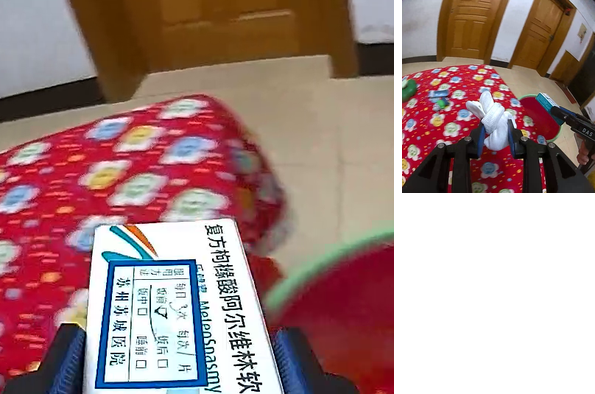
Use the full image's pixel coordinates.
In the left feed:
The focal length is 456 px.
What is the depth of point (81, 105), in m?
1.84
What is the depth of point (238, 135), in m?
0.46
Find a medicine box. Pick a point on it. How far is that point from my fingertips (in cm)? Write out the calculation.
Where the fingertips would meet: at (188, 343), depth: about 12.9 cm
Medicine box: at (181, 347), depth: about 11.2 cm
Forward = object depth - fingertip depth = 11.2 - 12.9 = -1.7 cm
Right of the fingertips: about -0.2 cm
Down from the fingertips: about -0.4 cm
Straight-line distance = sqrt(forward^2 + right^2 + down^2) = sqrt((-1.7)^2 + (-0.2)^2 + (-0.4)^2) = 1.8 cm
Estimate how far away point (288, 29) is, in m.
1.59
